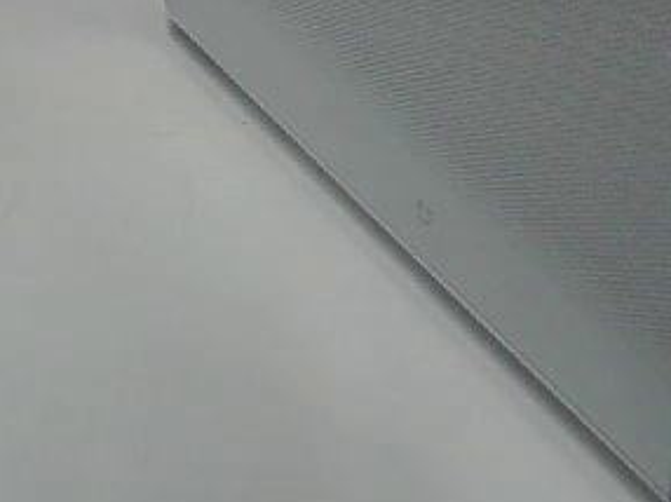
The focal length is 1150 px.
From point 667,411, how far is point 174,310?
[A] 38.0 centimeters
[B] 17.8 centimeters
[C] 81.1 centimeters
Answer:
B
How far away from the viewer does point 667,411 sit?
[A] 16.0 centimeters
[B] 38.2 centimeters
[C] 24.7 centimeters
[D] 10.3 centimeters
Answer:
B
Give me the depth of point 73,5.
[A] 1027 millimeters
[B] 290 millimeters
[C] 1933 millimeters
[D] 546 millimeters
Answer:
D
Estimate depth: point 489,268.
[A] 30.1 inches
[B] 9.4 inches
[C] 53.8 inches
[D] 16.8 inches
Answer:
D
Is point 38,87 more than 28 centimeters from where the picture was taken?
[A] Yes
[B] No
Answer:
A
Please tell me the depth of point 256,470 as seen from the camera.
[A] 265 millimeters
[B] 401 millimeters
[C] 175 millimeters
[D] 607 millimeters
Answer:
B
